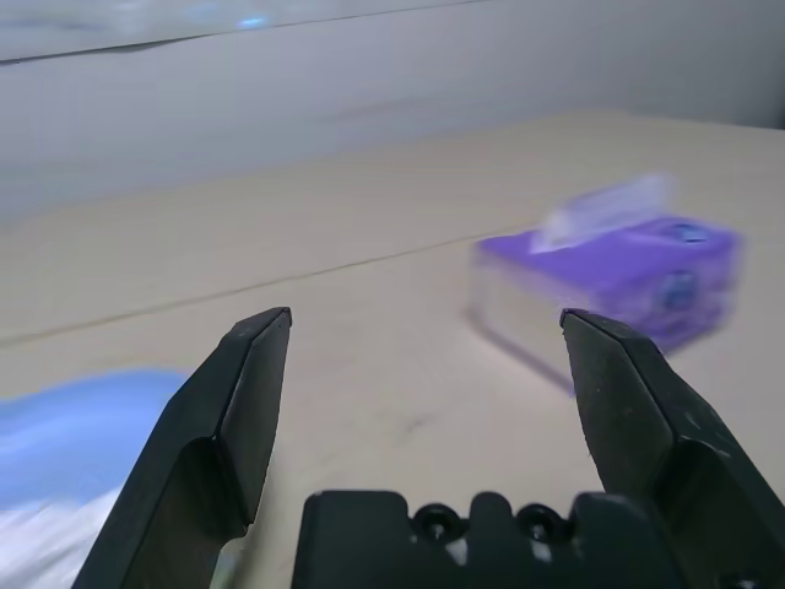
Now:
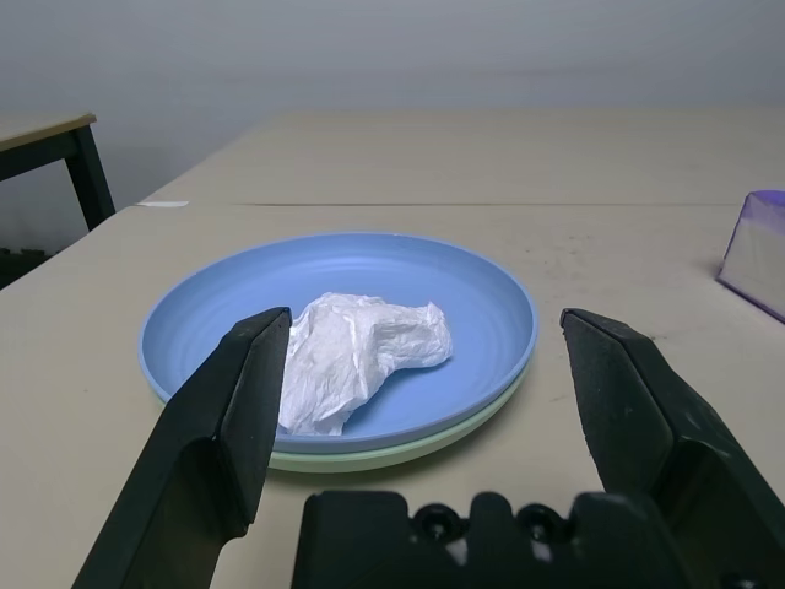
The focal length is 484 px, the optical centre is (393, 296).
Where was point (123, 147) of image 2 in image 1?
out of view
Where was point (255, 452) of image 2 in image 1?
on the gripper
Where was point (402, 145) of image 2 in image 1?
[215, 216]
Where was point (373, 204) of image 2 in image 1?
[170, 297]
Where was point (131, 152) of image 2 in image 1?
out of view
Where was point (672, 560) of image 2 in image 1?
on the gripper
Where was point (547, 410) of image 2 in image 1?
hidden
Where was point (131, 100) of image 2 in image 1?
out of view
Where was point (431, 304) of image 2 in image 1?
hidden
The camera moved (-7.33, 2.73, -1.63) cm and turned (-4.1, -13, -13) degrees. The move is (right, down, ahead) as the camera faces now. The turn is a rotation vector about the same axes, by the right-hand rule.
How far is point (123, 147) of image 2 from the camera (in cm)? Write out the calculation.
Match in image 1: out of view, so can't triangulate
Depth: about 140.9 cm
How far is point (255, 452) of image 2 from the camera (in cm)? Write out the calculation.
Match in image 1: it moves with the camera, so can't triangulate
Depth: about 9.4 cm
